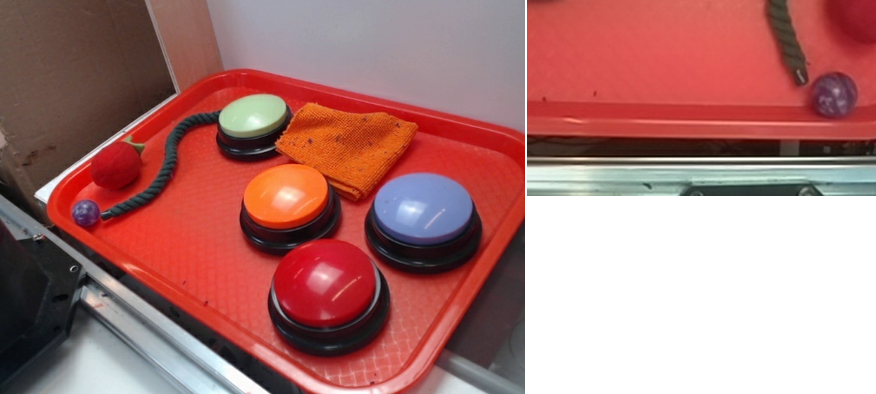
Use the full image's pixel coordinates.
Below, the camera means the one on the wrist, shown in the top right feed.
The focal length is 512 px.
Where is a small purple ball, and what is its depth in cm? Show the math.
Pixel: (835, 96)
Opposite edges: (811, 95), (856, 95)
Apparent size = 856 - 811 = 45 px
Physical size ≈ 2.5 cm
Depth = focal length * physical size / apparent size = 512 * 2.5 / 45 = 28.4 cm
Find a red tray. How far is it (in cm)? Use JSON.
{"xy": [626, 87], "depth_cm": 29.4}
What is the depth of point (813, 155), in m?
0.294
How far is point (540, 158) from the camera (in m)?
0.286
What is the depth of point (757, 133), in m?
0.287
